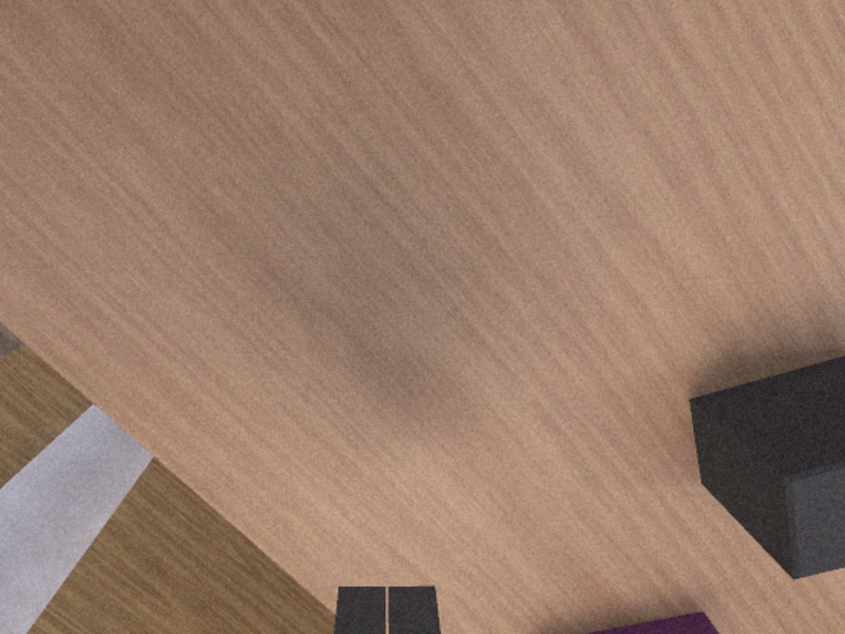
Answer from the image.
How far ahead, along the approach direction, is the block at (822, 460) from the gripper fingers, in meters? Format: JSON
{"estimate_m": 0.016}

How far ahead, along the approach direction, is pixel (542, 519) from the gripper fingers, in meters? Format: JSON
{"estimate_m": 0.059}

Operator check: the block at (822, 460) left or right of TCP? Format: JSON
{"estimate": "right"}

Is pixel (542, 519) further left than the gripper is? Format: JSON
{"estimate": false}

